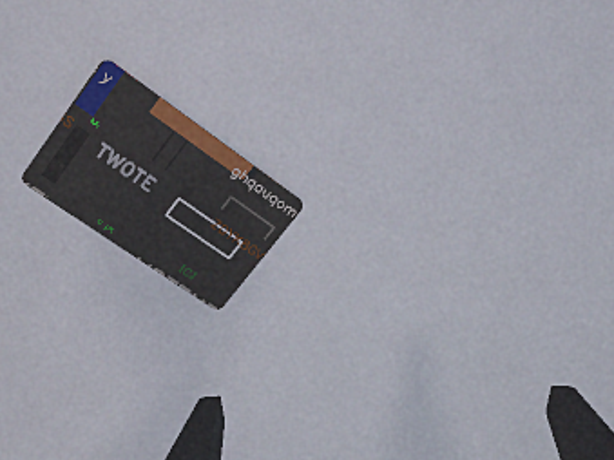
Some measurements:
> Estimate the left/right move needed to align the gripper with the card. Roughly is fine.
left: 3 inches
> Before grasping the spot at x=493, y=91, should you move the gripper right? True or false?
true
> Is the gripper pointing at the spot at x=431, y=428 tightly enough, meaning within 2 inches? True or false?
false
> Determine the axial distance between the fingertips and the card. Roughly is fine.
approx. 4 inches
> Depth estimate for the spot at x=493, y=91, please. Roughly is fine.
approx. 9 inches
> Along the approach direction, how far must the gripper still advance to reach the spot at x=431, y=428? Roughly is fine.
approx. 3 inches
